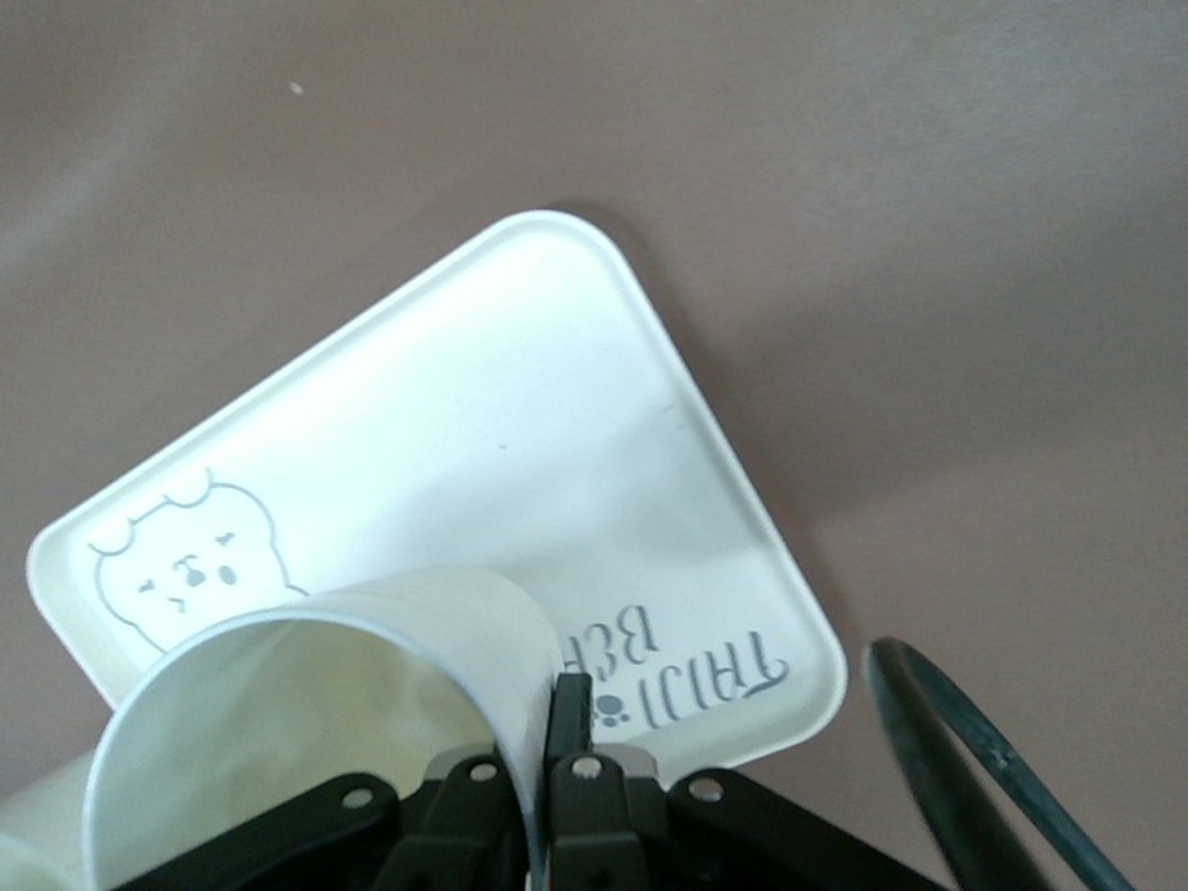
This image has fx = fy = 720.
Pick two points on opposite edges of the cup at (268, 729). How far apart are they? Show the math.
Real span ≈ 7.8 cm
Edges: (105, 733), (547, 723)
Span in pixels = √((547 - 105)² + (733 - 723)²) = 442 px
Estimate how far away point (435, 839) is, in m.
0.09
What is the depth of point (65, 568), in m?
0.33
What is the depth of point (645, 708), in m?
0.29
